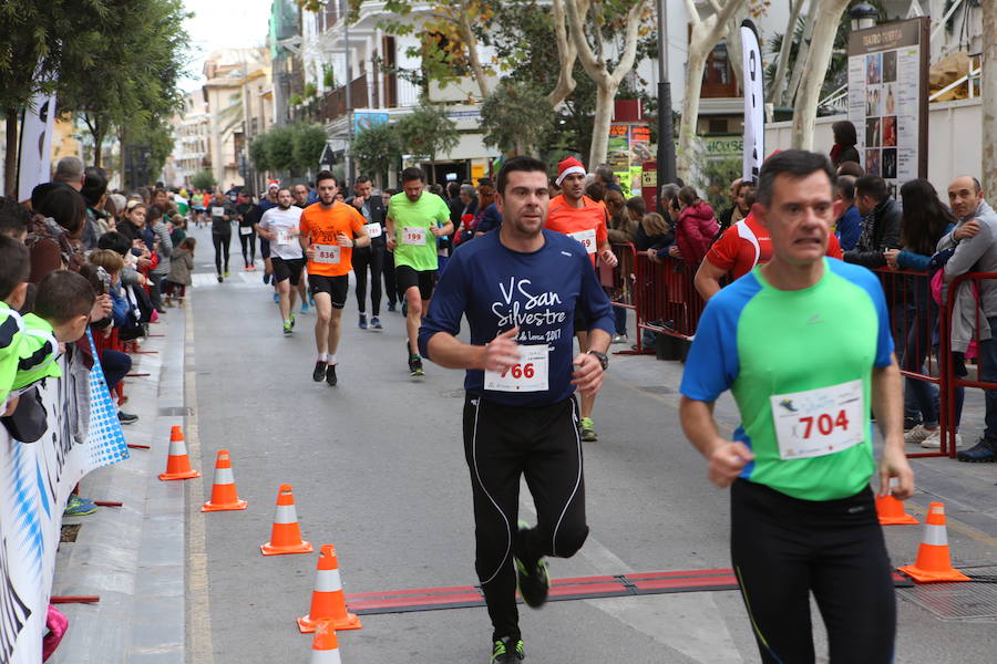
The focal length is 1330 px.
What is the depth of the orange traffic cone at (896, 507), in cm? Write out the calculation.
Opposite edges: (877, 495), (919, 522)
Real span ≈ 27.5 cm
Span in the image = √((919 - 877)² + (522 - 495)²) = 50 px
Distance from the camera = focal length · real span / span in the image = 1330 · 27.5 / 50 = 731.5 cm
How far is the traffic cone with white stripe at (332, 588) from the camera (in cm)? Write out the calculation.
Opposite edges: (323, 544), (353, 630)
Real span ≈ 37.4 cm
Span in the image = √((353 - 323)² + (630 - 544)²) = 91 px
Distance from the camera = focal length · real span / span in the image = 1330 · 37.4 / 91 = 546.6 cm
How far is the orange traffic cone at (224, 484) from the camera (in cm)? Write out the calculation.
Opposite edges: (223, 449), (223, 511)
Real span ≈ 37.2 cm
Span in the image = 511 - 449 = 62 px
Distance from the camera = focal length · real span / span in the image = 1330 · 37.2 / 62 = 798.0 cm
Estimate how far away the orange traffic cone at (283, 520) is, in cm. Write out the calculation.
Opposite edges: (285, 483), (285, 554)
Real span ≈ 37.0 cm
Span in the image = 554 - 483 = 71 px
Distance from the camera = focal length · real span / span in the image = 1330 · 37.0 / 71 = 693.1 cm
